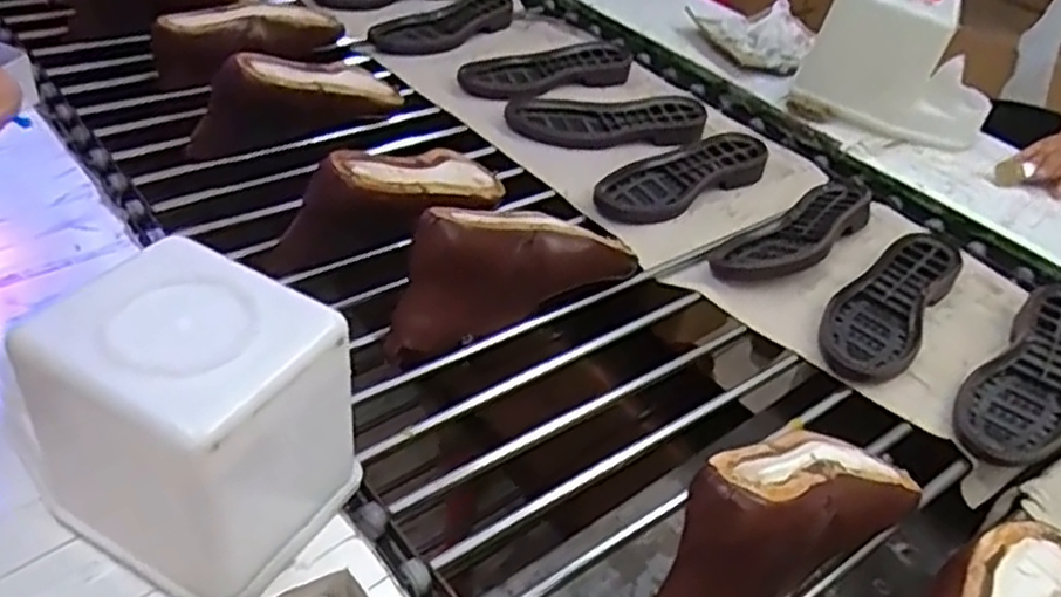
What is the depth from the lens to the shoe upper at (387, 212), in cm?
86.9
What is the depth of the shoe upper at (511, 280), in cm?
81.8
